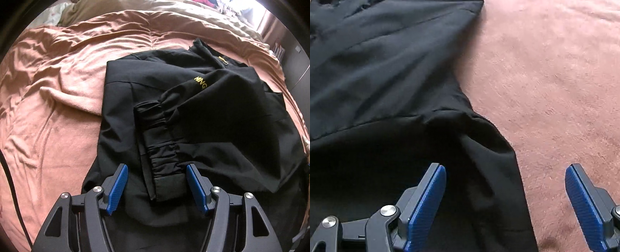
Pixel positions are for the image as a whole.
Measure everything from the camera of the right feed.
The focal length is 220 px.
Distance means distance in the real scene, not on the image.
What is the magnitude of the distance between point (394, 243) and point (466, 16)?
236 millimetres

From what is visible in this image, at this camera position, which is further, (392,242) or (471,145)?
(471,145)

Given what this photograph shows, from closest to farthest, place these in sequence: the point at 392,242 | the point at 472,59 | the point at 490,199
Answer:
the point at 392,242 → the point at 490,199 → the point at 472,59

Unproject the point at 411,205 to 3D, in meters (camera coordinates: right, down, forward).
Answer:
(-0.023, 0.032, 0.087)

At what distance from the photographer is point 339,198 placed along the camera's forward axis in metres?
0.161

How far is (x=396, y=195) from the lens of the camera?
0.161 m

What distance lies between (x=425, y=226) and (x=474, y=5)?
251 mm

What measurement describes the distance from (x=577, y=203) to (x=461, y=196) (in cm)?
9.3

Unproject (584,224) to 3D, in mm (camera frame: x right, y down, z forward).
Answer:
(49, 43, 79)

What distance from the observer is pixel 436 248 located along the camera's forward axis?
149 millimetres

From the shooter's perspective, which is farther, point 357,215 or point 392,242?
point 357,215

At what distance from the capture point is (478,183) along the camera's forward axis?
0.512 feet

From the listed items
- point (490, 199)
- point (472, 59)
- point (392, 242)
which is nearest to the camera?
point (392, 242)

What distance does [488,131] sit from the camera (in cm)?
16.4

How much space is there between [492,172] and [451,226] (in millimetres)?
51

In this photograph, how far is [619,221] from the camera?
0.064 meters

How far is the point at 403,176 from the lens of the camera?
0.167m

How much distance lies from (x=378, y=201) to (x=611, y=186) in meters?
0.196

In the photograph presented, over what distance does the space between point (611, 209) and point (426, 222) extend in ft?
0.253

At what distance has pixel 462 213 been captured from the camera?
0.528 feet

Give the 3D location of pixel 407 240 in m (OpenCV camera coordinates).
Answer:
(-0.022, 0.041, 0.073)

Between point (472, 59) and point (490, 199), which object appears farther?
point (472, 59)

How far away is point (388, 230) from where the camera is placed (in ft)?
0.240
